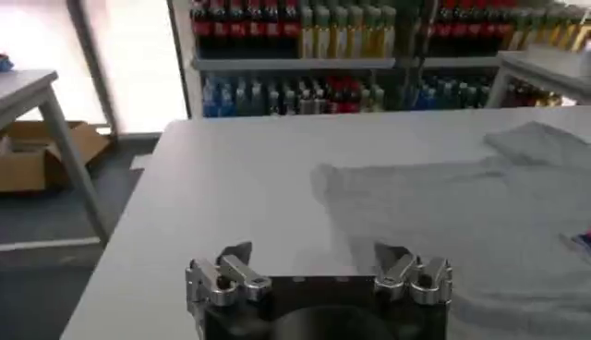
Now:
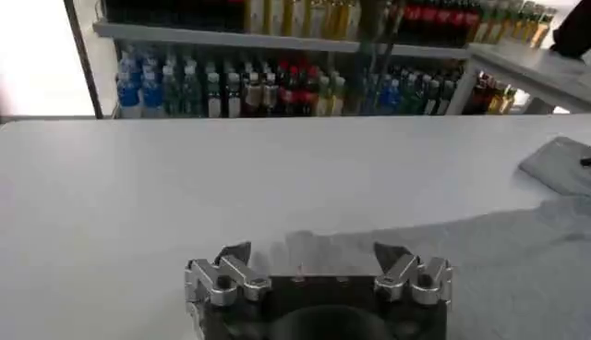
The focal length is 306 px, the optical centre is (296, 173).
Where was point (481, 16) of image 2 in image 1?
[515, 25]
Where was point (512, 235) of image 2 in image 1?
[456, 173]
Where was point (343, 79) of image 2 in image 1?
[382, 91]
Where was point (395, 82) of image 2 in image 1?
[432, 91]
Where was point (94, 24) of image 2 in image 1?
[191, 61]
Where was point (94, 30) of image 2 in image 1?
[190, 66]
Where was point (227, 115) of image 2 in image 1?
hidden
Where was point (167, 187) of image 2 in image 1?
[255, 148]
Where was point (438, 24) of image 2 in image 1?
[470, 36]
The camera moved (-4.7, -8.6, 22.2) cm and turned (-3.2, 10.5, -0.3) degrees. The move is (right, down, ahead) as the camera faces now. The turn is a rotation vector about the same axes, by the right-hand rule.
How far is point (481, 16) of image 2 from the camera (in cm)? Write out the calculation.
In image 1: (515, 25)
Lens distortion: small
With the camera's turn undone = (515, 25) rotated by (3.2, -10.5, 0.3) degrees = (444, 21)
Shift in x = 444 − 481 = -37 px
Pixels from centre = 444 − 296 = 148 px
Depth = (focal length × move right − pixels from centre × move ahead) ÷ shift = (306 × (-4.7) − 148 × 22.2) ÷ (-37) = (-1438.2 − 3285.6) ÷ (-37) = -4723.8 ÷ (-37) = 127.7 cm
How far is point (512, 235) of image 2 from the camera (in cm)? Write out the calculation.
In image 1: (456, 173)
Lens distortion: small
With the camera's turn undone = (456, 173) rotated by (3.2, -10.5, 0.3) degrees = (390, 157)
Shift in x = 390 − 512 = -122 px
Pixels from centre = 390 − 296 = 94 px
Depth = (focal length × move right − pixels from centre × move ahead) ÷ shift = (306 × (-4.7) − 94 × 22.2) ÷ (-122) = (-1438.2 − 2086.8) ÷ (-122) = -3525 ÷ (-122) = 28.9 cm
